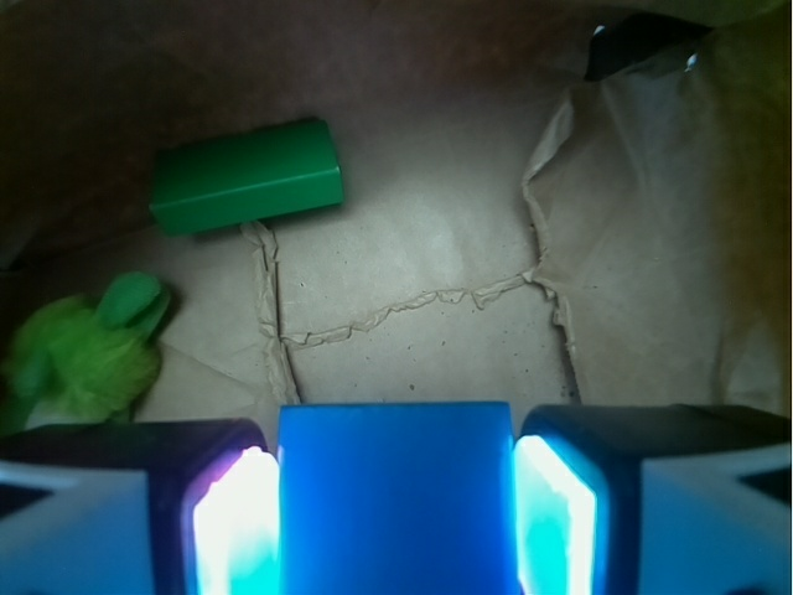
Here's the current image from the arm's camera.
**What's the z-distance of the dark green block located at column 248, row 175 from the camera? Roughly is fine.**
0.14 metres

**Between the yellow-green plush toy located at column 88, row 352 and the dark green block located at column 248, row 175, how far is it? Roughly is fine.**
0.08 metres

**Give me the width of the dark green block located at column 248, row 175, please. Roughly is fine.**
0.03 metres

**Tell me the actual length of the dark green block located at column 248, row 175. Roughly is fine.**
0.06 metres

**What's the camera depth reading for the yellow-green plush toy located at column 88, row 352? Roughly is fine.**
0.13 metres

